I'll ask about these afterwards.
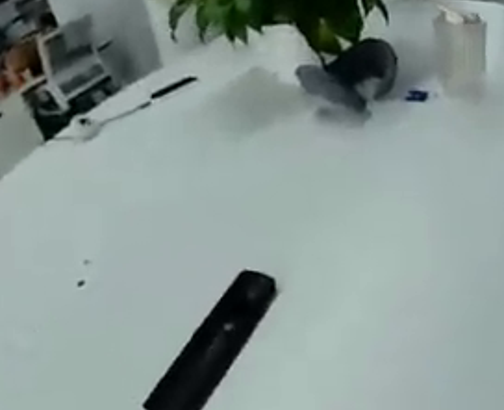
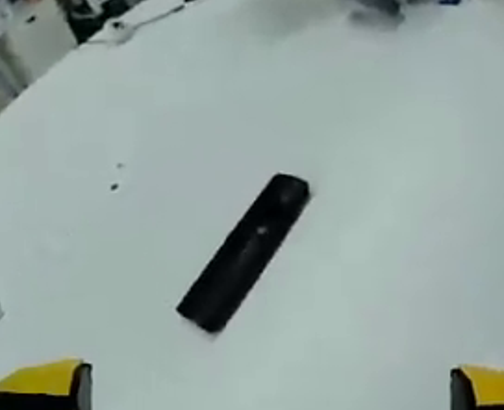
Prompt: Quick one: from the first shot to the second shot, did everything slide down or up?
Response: up

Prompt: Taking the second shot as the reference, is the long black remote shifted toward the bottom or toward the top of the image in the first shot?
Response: toward the bottom

